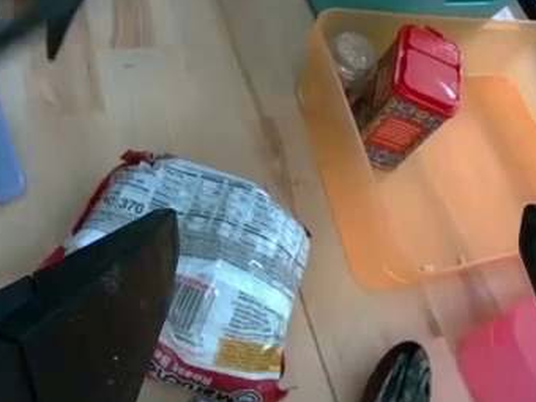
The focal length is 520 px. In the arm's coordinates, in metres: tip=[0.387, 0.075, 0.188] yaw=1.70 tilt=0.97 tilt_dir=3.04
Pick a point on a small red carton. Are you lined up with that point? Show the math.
Small red carton: at (412, 89)
Going straight down, the gripper lands at: (228, 369)
Offset right in the picture ≈ 0.091 m
Offset up in the picture ≈ 0.158 m
Picture right, in the arm's axes = (cos(yaw), sin(yaw)) = (cos(1.70), sin(1.70)) = (-0.129, 0.992)
Picture up, in the arm's axes = (-sin(yaw), cos(yaw)) = (-0.992, -0.129)
Move = offset right * picture right + offset up * picture up = 0.091 * (-0.129, 0.992) + 0.158 * (-0.992, -0.129) = (-0.168, 0.070) m
Goal = tip + move = (0.387, 0.075) + (-0.168, 0.070) = (0.219, 0.145) m
Distance to move = sqrt((-0.168)^2 + 0.070^2) = 0.182 m
Lined up (within 0.02 m)? 0.182 >= 0.02, so no
